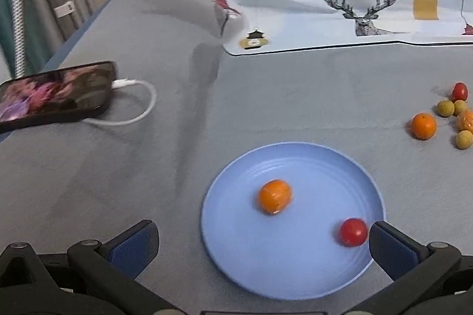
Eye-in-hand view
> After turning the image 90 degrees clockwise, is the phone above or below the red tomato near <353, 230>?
above
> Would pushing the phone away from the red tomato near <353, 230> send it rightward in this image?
no
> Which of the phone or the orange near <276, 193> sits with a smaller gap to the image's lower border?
the orange
